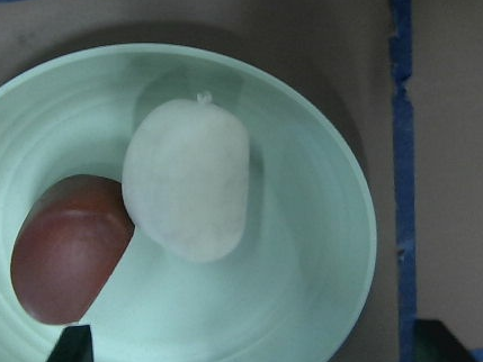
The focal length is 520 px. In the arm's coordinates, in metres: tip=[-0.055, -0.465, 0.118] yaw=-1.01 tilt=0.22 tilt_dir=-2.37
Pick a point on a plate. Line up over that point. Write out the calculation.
Plate: pixel (211, 340)
Where the gripper would land: (232, 250)
Offset right in the image ≈ -0.010 m
Offset up in the image ≈ -0.075 m
Image right, in the arm's axes = (cos(yaw), sin(yaw)) = (cos(-1.01), sin(-1.01)) = (0.532, -0.847)
Image up, in the arm's axes = (-sin(yaw), cos(yaw)) = (0.847, 0.532)
Move = offset right × image right + offset up × image up = -0.010 × (0.532, -0.847) + (-0.075) × (0.847, 0.532) = (-0.069, -0.031) m
Target = tip + move = (-0.055, -0.465) + (-0.069, -0.031) = (-0.124, -0.496) m
Length of the move = √((-0.069)² + (-0.031)²) = 0.076 m
Lined up to begin with (within 0.02 m)? 0.076 ≥ 0.02, so no
